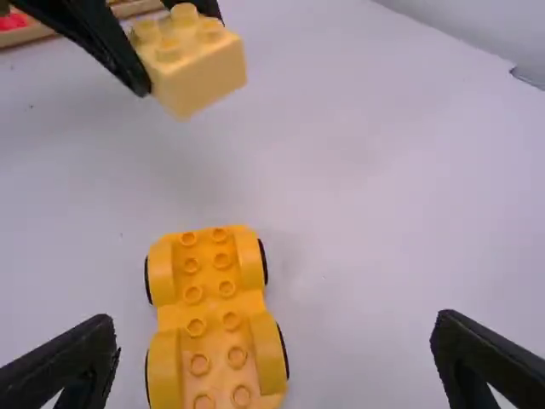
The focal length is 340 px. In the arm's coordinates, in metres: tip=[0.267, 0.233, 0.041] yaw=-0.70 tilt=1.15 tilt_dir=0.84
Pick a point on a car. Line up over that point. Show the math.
Car: at (216, 355)
Going straight down, the gripper lands at: (268, 377)
Error right in the picture ≈ -0.023 m
Error up in the picture ≈ 0.011 m
Picture right, in the arm's axes = (cos(yaw), sin(yaw)) = (cos(-0.70), sin(-0.70)) = (0.765, -0.644)
Picture up, in the arm's axes = (-sin(yaw), cos(yaw)) = (0.644, 0.765)
Move = error right × picture right + error up × picture up = -0.023 × (0.765, -0.644) + 0.011 × (0.644, 0.765) = (-0.011, 0.023) m
Target = tip + move = (0.267, 0.233) + (-0.011, 0.023) = (0.256, 0.256) m
Length of the move = √((-0.011)² + 0.023²) = 0.025 m
Already lined up (within 0.02 m)? 0.025 ≥ 0.02, so no
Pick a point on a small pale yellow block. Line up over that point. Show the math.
Small pale yellow block: at (192, 57)
Going straight down, the gripper lands at: (268, 377)
Error right in the picture ≈ -0.029 m
Error up in the picture ≈ 0.075 m
Picture right, in the arm's axes = (cos(yaw), sin(yaw)) = (cos(-0.70), sin(-0.70)) = (0.765, -0.644)
Picture up, in the arm's axes = (-sin(yaw), cos(yaw)) = (0.644, 0.765)
Move = error right × picture right + error up × picture up = -0.029 × (0.765, -0.644) + 0.075 × (0.644, 0.765) = (0.026, 0.076) m
Target = tip + move = (0.267, 0.233) + (0.026, 0.076) = (0.293, 0.309) m
Length of the move = √(0.026² + 0.076²) = 0.080 m
Already lined up (within 0.02 m)? 0.080 ≥ 0.02, so no
